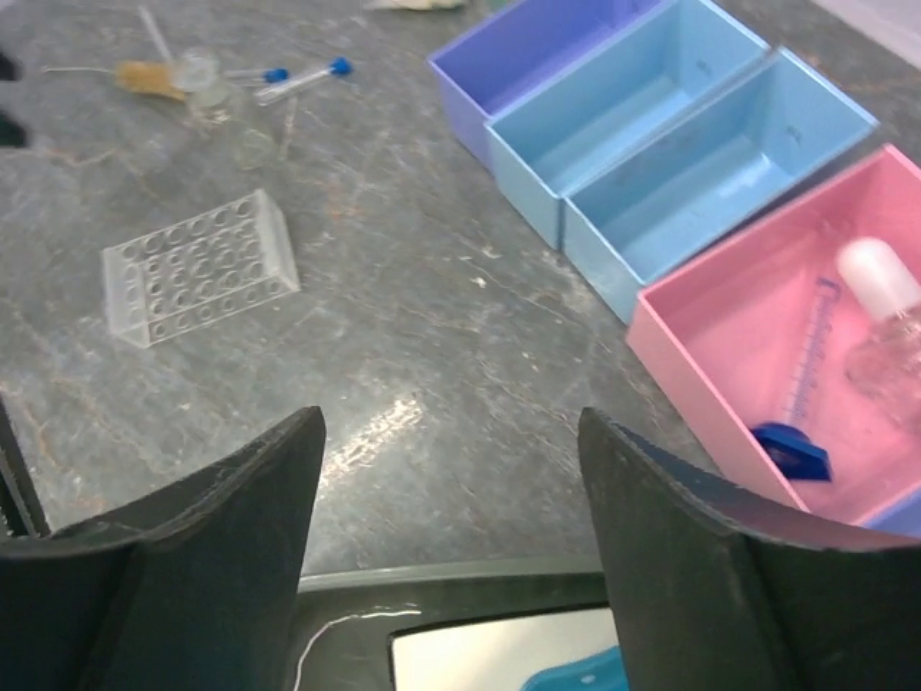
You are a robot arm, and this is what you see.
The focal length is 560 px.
To head to the pale blue bin at 682,190, should the pink bin at 717,330 move down or up in the image?

up

Which sideways direction should the gripper take to stay clear of the white stopper at 887,291?

left

Moving forward 20 cm, would the gripper's fingertips go farther than the white stopper at 887,291? (Y/N)

Y

Must the pink bin at 717,330 go left or right to be in the horizontal centre of the picture?

left

To place the white stopper at 887,291 at the pale blue bin at 682,190, which direction across the image would it travel, left or right?

left

